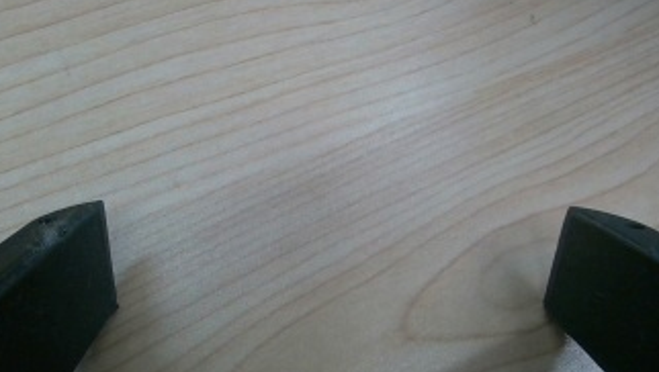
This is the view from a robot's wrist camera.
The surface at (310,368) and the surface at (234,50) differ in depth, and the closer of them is the surface at (310,368).
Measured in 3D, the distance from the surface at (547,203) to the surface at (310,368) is 0.069 m.
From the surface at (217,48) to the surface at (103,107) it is 0.036 m.
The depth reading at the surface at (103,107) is 0.113 m.
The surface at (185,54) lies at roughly 0.124 m from the camera.
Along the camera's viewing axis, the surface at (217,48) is 0.126 m out.
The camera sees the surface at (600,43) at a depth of 0.137 m.
